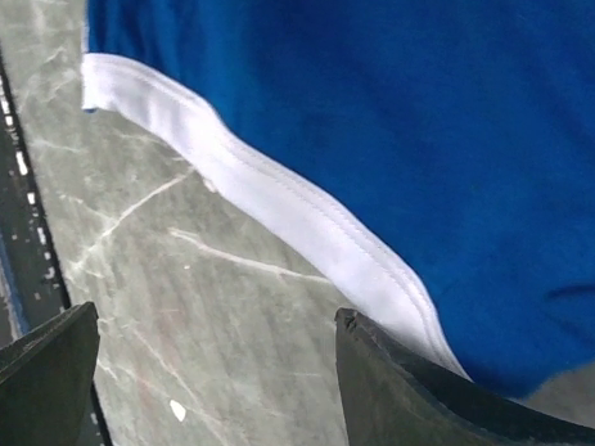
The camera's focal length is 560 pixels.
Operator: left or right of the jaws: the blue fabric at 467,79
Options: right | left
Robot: right
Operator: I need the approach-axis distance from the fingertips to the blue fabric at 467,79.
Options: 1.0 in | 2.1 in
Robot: 1.0 in
